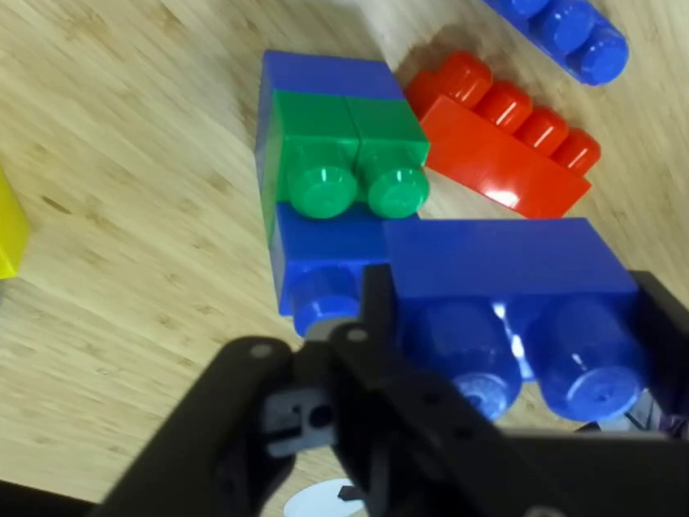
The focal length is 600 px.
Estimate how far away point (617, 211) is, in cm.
43.4
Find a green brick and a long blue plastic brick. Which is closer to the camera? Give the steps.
Green brick: at (392, 141), depth ≈ 25.0 cm
Long blue plastic brick: at (500, 280), depth ≈ 15.0 cm
Compare the depths: 15.0 < 25.0
Closer: long blue plastic brick
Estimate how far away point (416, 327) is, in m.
0.14
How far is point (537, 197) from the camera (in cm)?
36.2
